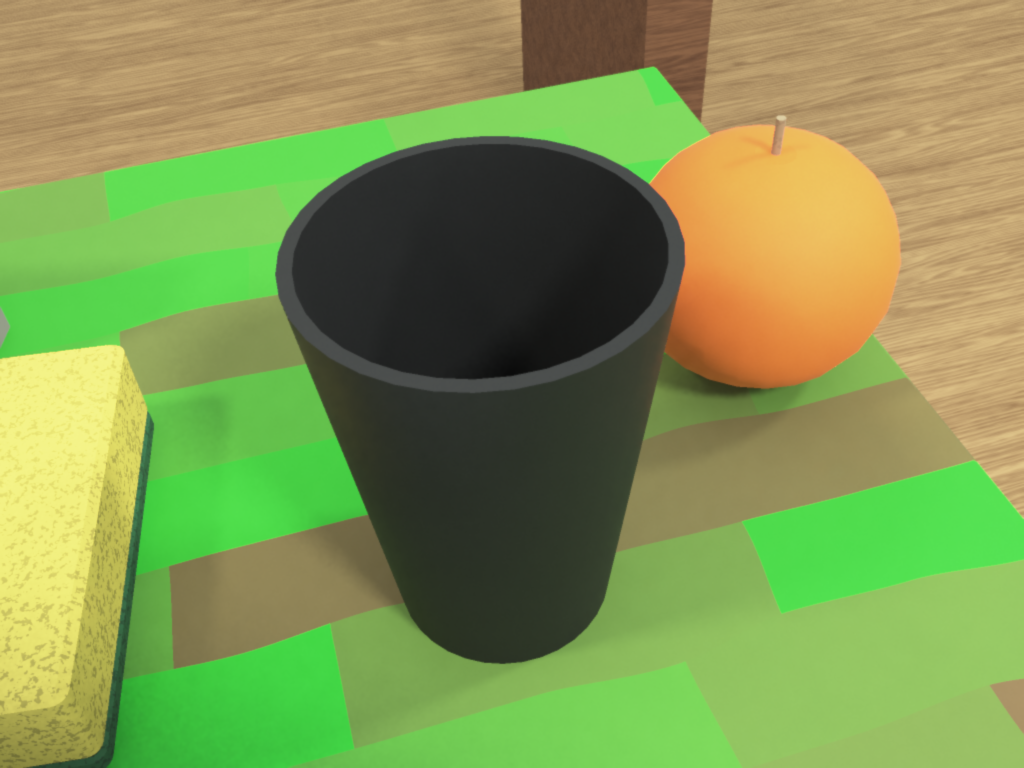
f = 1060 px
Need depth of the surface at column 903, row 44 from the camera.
I'd estimate 74.0 in.

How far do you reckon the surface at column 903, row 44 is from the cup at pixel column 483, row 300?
Close to 73.7 in.

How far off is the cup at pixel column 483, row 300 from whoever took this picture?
Looks like 9.5 in.

